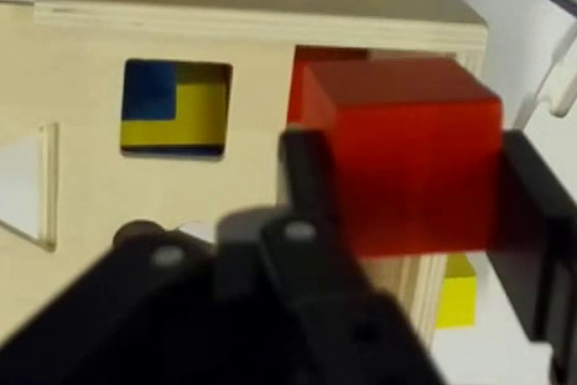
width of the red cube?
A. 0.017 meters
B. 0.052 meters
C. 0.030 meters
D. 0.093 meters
C.
